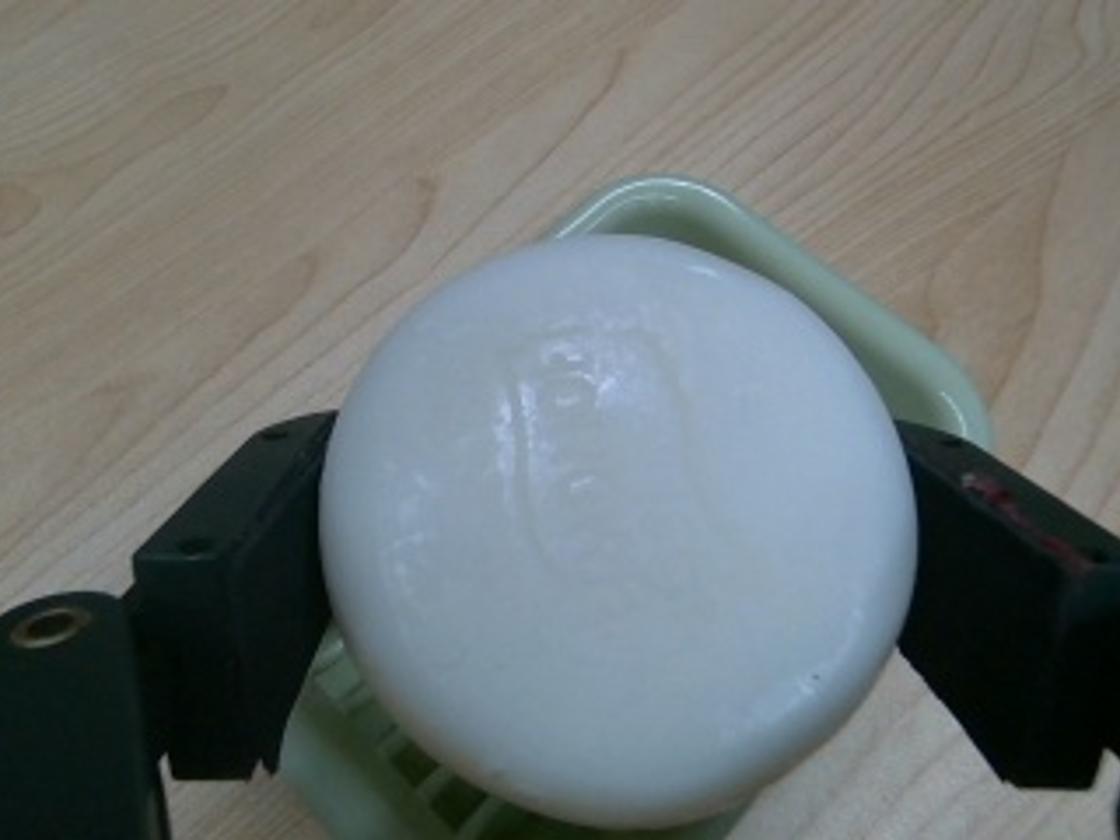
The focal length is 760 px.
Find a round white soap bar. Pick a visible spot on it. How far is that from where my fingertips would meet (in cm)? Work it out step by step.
Where the fingertips would meet: pixel (590, 471), depth ≈ 11.4 cm
Round white soap bar: pixel (621, 519), depth ≈ 7.4 cm
Forward = object depth − fingertip depth = 7.4 − 11.4 = -4.0 cm
Right of the fingertips ≈ 0.0 cm
Down from the fingertips ≈ 0.2 cm
Straight-line distance = √(forward² + right² + down²) = √((-4.0)² + 0.0² + 0.2²) = 4.0 cm
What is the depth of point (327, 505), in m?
0.08
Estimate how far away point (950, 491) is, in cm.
7.8
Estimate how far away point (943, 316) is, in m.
0.17
